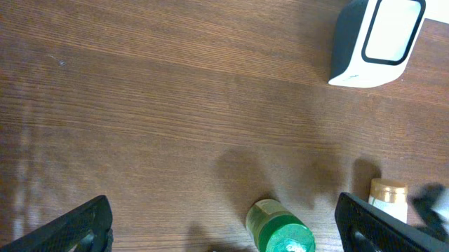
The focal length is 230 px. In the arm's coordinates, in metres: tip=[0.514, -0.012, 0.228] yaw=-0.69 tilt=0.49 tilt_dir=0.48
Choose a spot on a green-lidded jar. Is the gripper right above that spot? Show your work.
Green-lidded jar: pixel (281, 234)
Where the gripper would land: (191, 147)
Gap right in the picture ≈ 0.104 m
Gap up in the picture ≈ -0.097 m
Picture right, in the arm's axes = (cos(yaw), sin(yaw)) = (cos(-0.69), sin(-0.69)) = (0.771, -0.637)
Picture up, in the arm's axes = (-sin(yaw), cos(yaw)) = (0.637, 0.771)
Move = gap right × picture right + gap up × picture up = 0.104 × (0.771, -0.637) + (-0.097) × (0.637, 0.771) = (0.018, -0.141) m
Goal = tip + move = (0.514, -0.012) + (0.018, -0.141) = (0.532, -0.153) m
Length of the move = √(0.018² + (-0.141)²) = 0.142 m
Lined up (within 0.02 m)? 0.142 ≥ 0.02, so no
